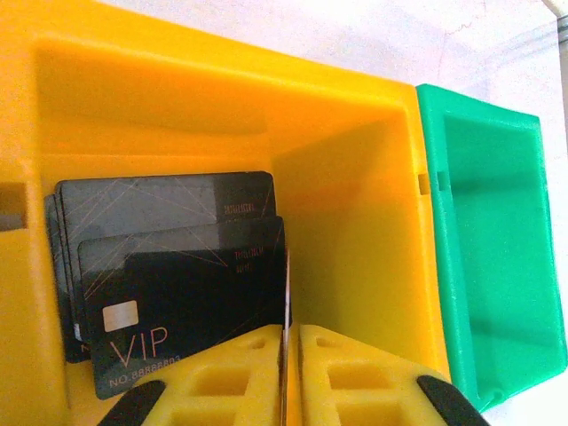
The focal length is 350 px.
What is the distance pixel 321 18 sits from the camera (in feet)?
0.66

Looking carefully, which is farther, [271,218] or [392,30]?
[392,30]

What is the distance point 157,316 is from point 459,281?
0.352ft

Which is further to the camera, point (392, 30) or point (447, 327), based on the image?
point (392, 30)

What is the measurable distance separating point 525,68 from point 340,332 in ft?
1.40

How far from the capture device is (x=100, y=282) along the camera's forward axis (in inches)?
4.52

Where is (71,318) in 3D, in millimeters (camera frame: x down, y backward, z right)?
(34, -110, -68)

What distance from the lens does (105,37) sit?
0.199 feet

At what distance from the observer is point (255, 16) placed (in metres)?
0.17

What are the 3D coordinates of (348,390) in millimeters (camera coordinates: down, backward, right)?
(31, -60, 11)

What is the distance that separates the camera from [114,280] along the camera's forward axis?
0.386 ft

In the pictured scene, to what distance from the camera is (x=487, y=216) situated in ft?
0.64

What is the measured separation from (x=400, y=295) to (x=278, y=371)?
0.219 feet

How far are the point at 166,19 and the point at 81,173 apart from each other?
0.07 meters

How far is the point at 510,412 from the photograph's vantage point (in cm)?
31.5

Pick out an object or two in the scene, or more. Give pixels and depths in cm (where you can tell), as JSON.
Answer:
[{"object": "black cards", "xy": [178, 303], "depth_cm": 13.1}, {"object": "thin card", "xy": [286, 294]}, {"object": "yellow bin", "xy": [355, 177], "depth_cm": 12.6}]

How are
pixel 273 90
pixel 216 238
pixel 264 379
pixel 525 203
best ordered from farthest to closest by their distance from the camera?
1. pixel 525 203
2. pixel 216 238
3. pixel 273 90
4. pixel 264 379

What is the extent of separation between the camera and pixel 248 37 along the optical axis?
169 millimetres
